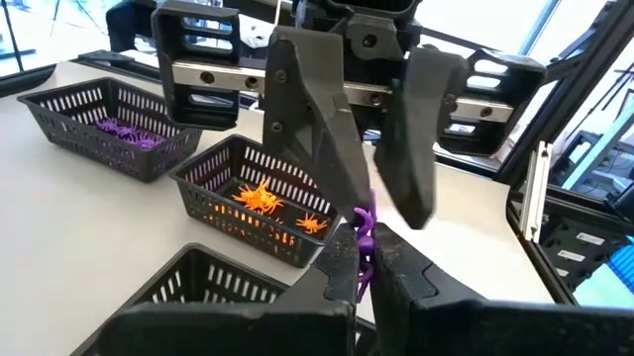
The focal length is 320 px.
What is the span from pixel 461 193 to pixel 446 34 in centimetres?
292.4

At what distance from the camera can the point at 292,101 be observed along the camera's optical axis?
14.0cm

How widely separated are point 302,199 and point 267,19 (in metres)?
0.66

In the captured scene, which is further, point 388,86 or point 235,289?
point 235,289

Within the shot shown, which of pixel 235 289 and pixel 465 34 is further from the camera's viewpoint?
pixel 465 34

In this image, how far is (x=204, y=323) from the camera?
36mm

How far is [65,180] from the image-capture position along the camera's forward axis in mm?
317

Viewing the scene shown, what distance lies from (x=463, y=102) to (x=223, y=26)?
0.388 ft

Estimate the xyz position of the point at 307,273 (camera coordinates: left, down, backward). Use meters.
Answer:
(0.003, 0.020, -0.069)

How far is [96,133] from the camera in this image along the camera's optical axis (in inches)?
12.41

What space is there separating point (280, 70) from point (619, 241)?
0.69 metres

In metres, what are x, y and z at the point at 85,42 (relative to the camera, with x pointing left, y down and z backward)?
(2.029, -1.207, -2.751)

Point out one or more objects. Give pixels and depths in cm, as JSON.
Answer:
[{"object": "small purple trinket", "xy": [366, 232], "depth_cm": 9.5}]

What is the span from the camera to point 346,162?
0.11m

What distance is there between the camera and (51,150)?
34.6 cm

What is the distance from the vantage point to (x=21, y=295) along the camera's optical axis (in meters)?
0.22

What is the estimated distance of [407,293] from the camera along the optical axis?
6.0 centimetres

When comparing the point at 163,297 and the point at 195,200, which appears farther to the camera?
the point at 195,200
